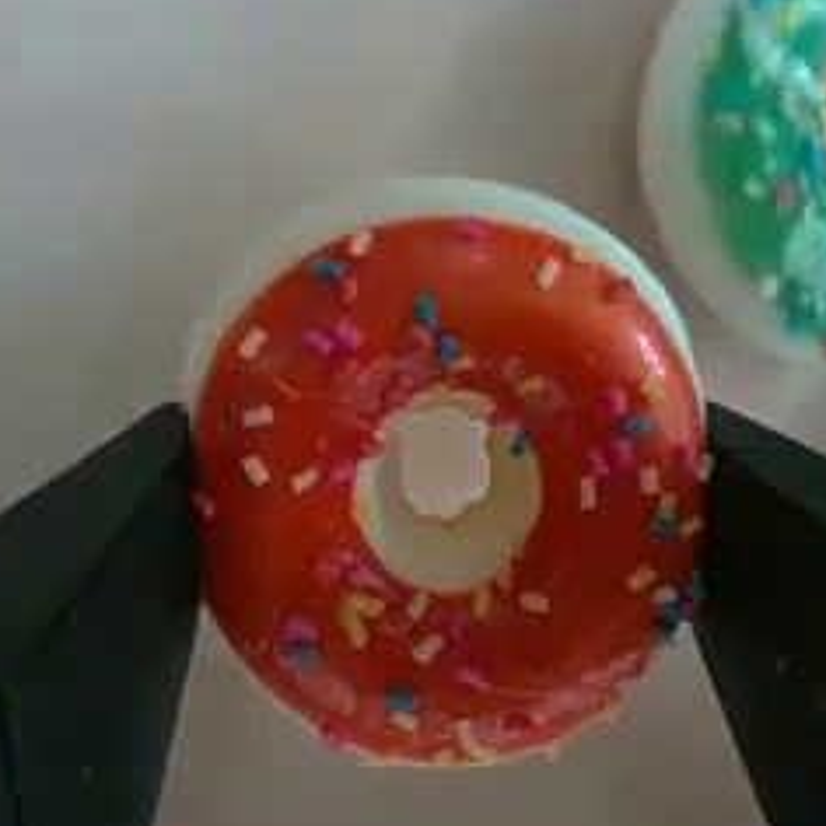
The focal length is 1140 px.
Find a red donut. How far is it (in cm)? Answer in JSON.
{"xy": [453, 351], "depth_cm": 8.9}
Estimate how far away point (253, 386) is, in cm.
9.0
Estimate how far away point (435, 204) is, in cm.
9.2
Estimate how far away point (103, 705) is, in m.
0.074
